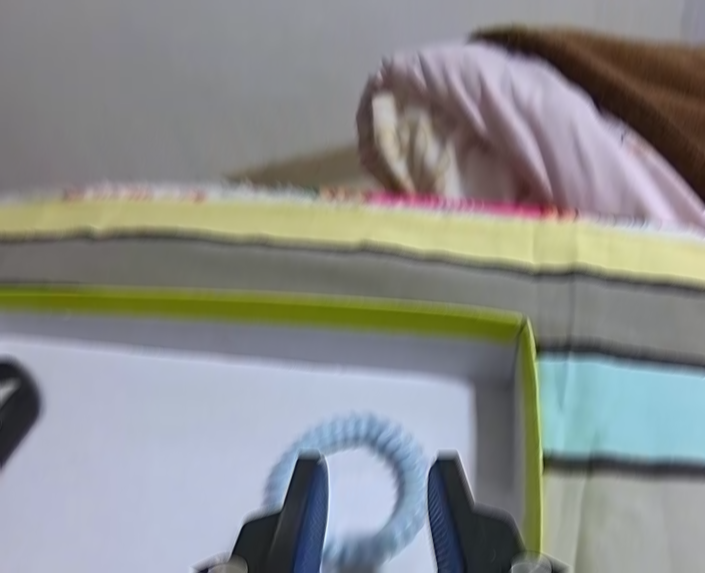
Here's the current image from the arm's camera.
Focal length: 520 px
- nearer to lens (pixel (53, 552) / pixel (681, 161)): Pixel (53, 552).
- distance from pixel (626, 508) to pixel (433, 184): 380 millimetres.
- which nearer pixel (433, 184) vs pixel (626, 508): Pixel (626, 508).
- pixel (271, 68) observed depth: 1128 millimetres.
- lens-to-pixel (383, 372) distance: 200 millimetres.
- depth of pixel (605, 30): 1229 millimetres.
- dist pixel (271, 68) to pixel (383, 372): 1093 millimetres.
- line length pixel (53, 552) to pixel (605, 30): 1588 millimetres.
